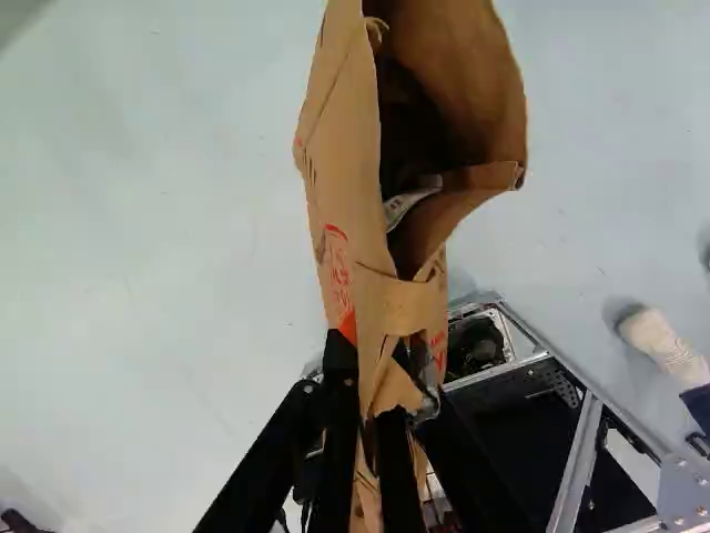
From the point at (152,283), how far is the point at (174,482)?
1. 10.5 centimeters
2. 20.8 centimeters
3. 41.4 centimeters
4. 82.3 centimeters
4. 82.3 centimeters
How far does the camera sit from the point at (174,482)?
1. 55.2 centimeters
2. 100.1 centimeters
2. 100.1 centimeters
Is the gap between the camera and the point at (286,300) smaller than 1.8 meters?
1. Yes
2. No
1. Yes
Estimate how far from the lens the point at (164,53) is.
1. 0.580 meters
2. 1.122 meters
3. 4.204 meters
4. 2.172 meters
1. 0.580 meters
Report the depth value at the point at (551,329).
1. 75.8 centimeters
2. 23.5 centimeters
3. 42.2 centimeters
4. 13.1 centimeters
1. 75.8 centimeters
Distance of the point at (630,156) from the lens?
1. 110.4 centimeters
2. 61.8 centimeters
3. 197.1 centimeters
2. 61.8 centimeters
